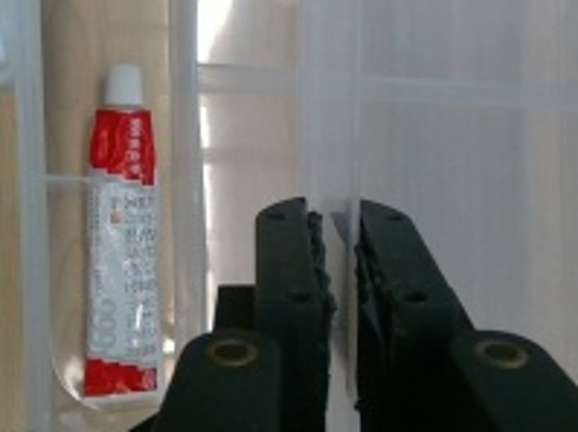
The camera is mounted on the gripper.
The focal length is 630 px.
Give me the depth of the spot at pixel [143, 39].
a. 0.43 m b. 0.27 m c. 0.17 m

b

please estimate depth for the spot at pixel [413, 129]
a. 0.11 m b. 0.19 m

b

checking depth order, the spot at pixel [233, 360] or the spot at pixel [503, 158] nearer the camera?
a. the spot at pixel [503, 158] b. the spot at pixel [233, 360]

b

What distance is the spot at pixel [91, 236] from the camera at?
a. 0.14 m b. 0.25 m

b

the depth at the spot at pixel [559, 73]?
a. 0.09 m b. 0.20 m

b

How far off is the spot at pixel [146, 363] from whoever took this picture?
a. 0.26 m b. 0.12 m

a

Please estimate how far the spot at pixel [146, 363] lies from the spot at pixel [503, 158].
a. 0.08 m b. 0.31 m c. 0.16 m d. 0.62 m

c

